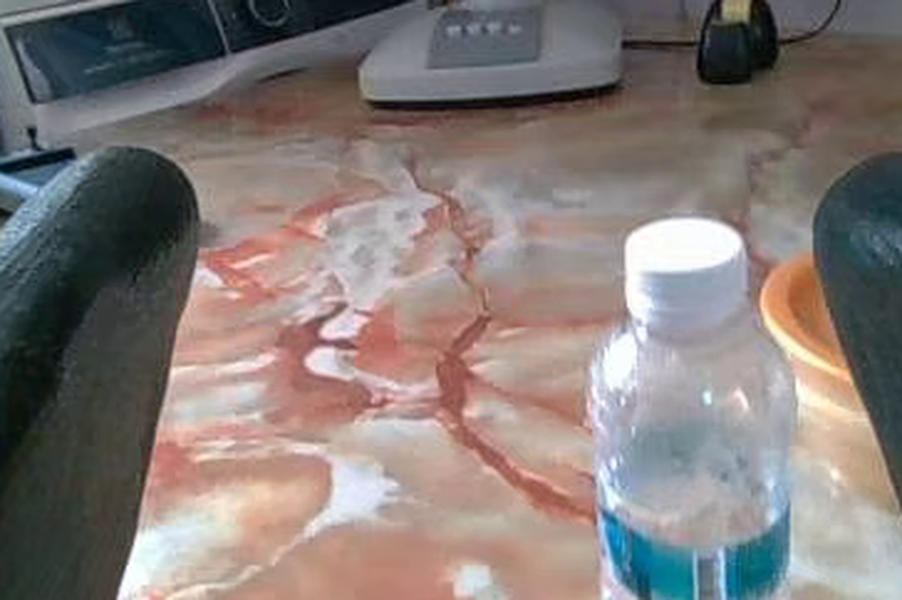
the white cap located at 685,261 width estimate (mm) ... 29
